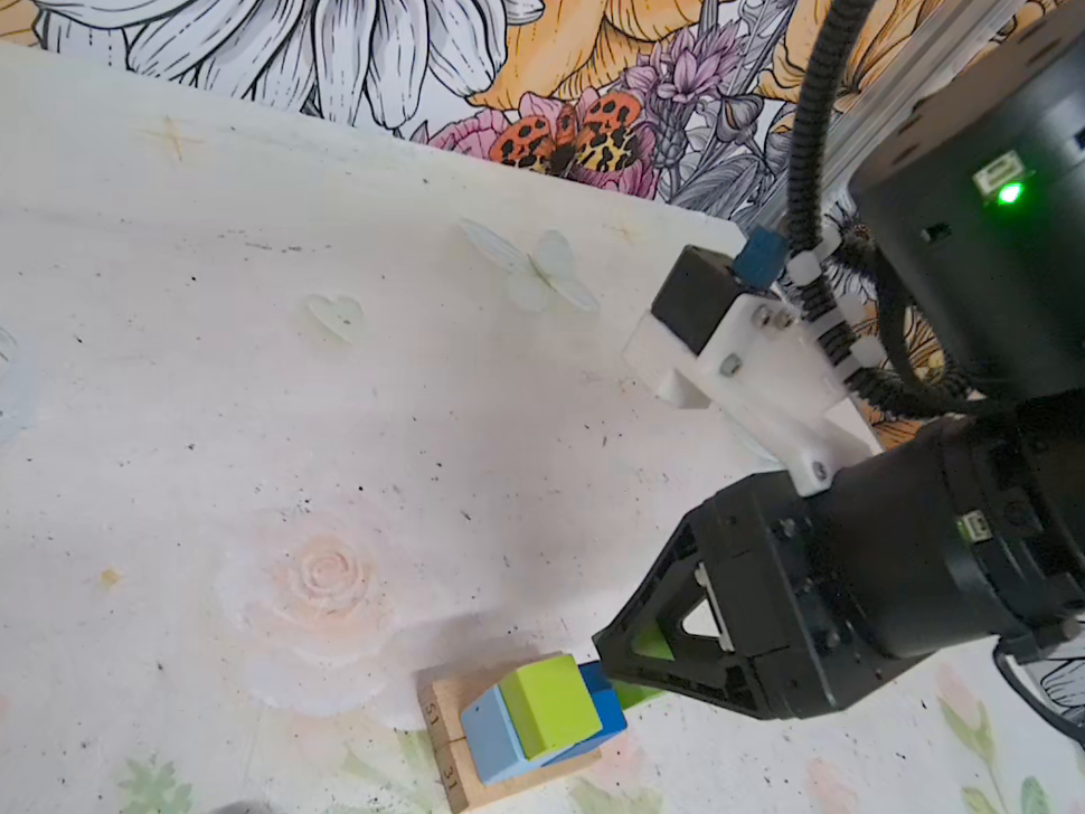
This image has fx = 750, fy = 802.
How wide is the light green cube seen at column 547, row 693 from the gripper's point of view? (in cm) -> 3.3 cm
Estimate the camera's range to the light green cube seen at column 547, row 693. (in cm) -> 28.6 cm
